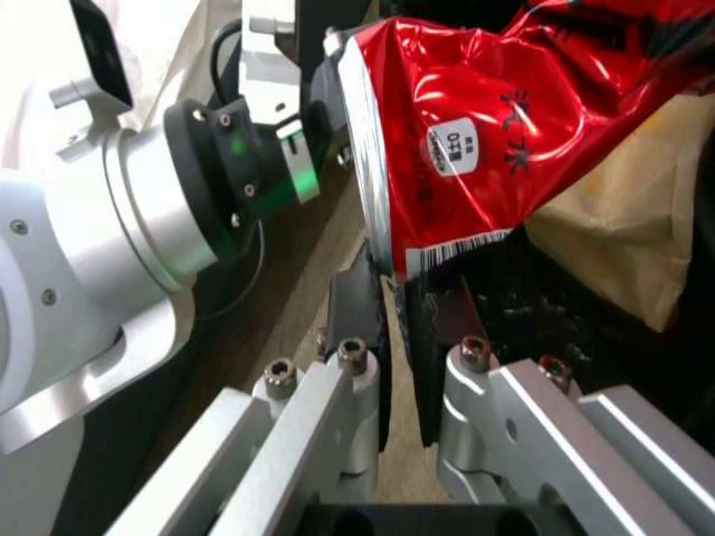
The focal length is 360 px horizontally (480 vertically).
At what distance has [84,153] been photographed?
0.559 feet

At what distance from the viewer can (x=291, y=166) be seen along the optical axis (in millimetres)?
188

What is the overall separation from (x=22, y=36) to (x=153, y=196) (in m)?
0.479

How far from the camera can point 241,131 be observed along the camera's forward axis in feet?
0.591

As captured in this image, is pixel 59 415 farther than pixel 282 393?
Yes

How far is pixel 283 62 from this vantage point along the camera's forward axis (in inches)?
7.41

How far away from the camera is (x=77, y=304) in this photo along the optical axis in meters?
0.171

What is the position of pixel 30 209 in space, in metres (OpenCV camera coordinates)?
(-0.148, -0.020, 0.163)

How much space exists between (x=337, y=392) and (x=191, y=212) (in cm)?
13.6

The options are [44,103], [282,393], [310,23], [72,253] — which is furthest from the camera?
[310,23]

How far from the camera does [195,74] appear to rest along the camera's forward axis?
1.736 ft

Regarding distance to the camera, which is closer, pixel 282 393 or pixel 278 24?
pixel 282 393

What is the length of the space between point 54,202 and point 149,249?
0.042 m

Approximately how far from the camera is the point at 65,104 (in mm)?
173

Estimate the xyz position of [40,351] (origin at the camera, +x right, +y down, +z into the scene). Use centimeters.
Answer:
(-14.5, 2.8, 16.5)

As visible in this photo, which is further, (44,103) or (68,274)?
(44,103)

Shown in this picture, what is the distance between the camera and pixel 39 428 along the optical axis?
0.585 ft

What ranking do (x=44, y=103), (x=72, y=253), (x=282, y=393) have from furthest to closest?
(x=44, y=103) → (x=72, y=253) → (x=282, y=393)

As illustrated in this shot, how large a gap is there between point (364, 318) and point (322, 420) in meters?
0.034

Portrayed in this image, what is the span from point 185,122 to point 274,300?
0.530 m

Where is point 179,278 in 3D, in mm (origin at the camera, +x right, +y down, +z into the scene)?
(-94, 3, 191)

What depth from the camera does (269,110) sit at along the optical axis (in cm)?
17.9
